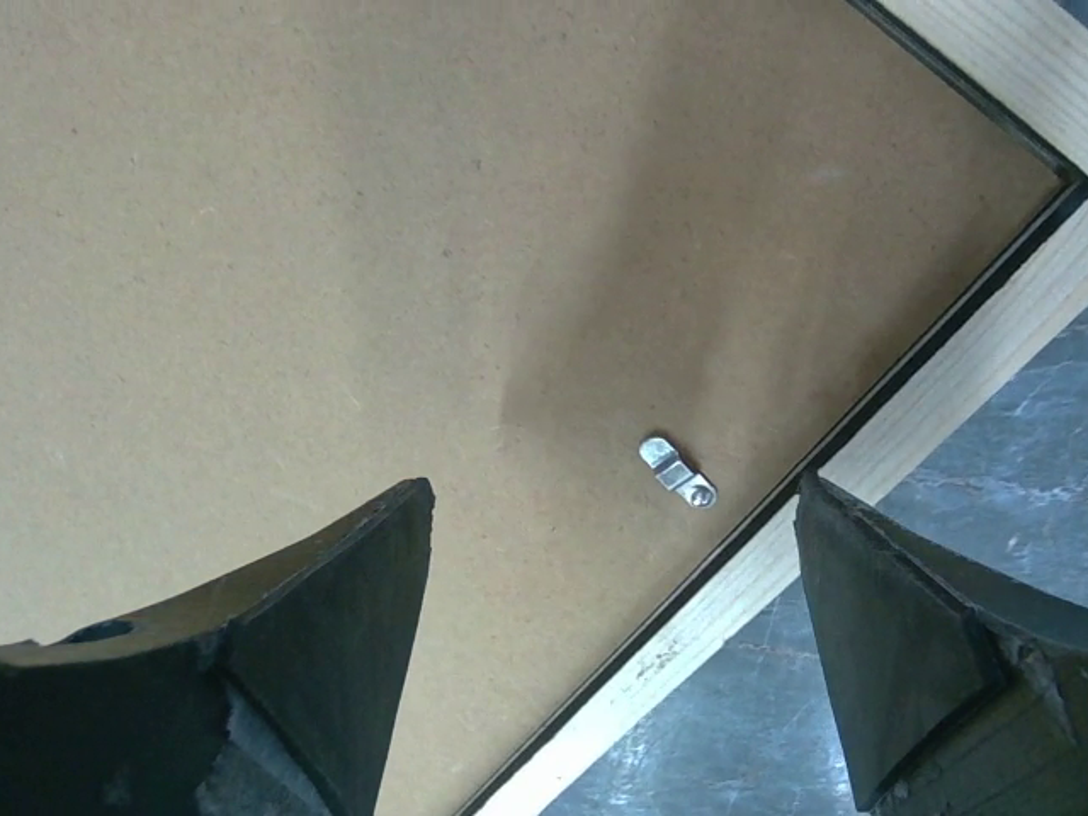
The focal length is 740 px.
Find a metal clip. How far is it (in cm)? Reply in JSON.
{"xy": [675, 475], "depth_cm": 17.9}
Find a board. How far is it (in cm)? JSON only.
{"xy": [340, 247], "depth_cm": 16.7}
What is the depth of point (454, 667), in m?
0.220
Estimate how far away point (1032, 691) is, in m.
0.064
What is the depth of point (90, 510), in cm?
21.8
